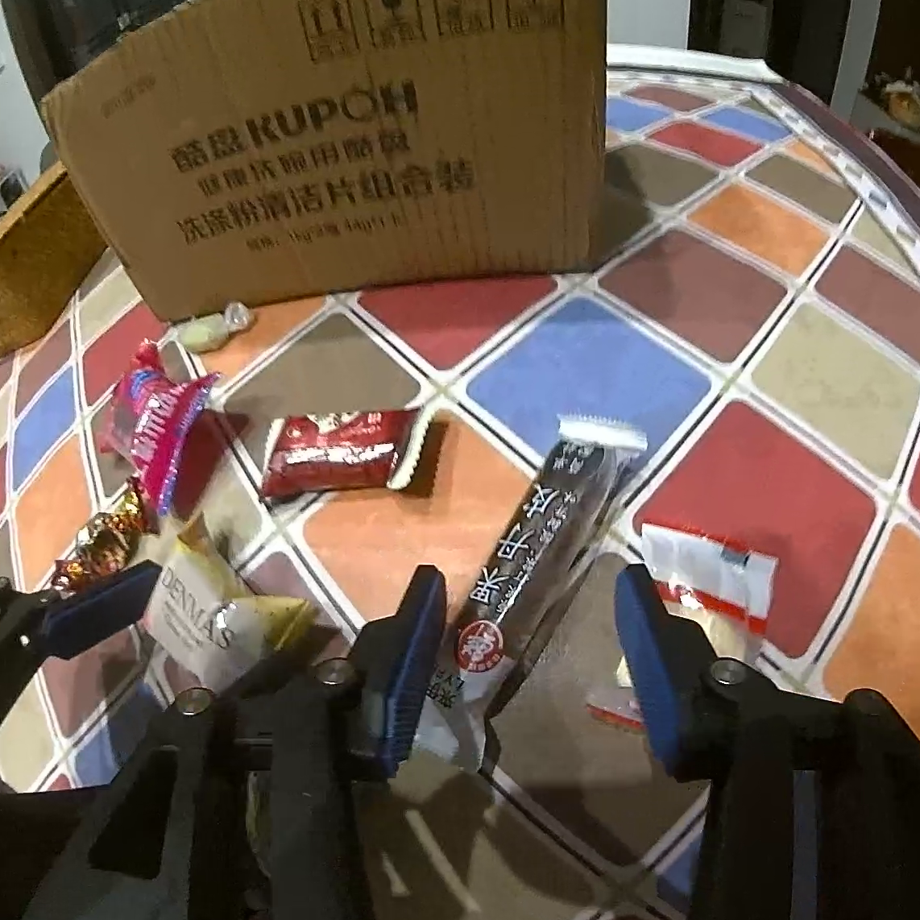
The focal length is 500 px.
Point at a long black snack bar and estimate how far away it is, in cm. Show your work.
Position in the image: (551, 542)
Edge pixels: (483, 564), (553, 601)
Apparent size = √((553 − 483)² + (601 − 564)²) = 79 px
Real size ≈ 2.0 cm
Depth = focal length × real size / apparent size = 500 × 2.0 / 79 = 12.7 cm
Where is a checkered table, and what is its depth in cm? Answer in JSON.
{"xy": [804, 371], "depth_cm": 17.3}
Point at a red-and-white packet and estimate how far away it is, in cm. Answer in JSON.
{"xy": [708, 574], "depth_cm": 12.9}
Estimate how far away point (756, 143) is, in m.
0.29
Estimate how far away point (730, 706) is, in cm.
6.8
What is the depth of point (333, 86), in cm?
12.3
